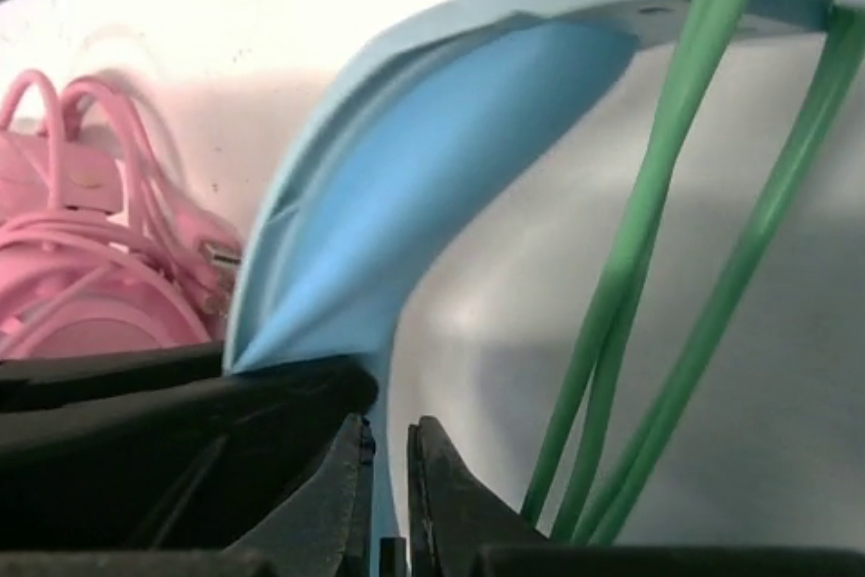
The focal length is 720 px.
Should the end effector go left or right so it's aligned with the pink headphones located at (x=57, y=278)? That's left.
how far is the pink headphones located at (x=57, y=278) in front of gripper along the direction its pointing 8.1cm along the approach axis.
